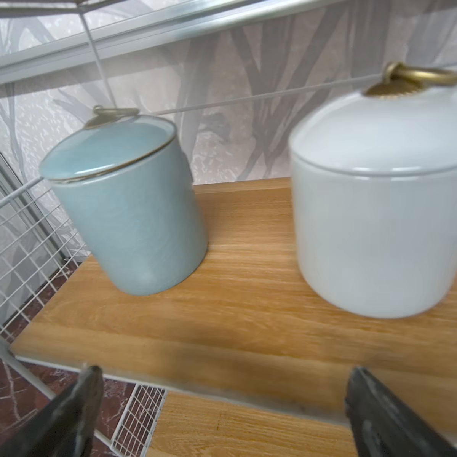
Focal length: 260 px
Compared with the jaws, the white canister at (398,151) is off to the right.
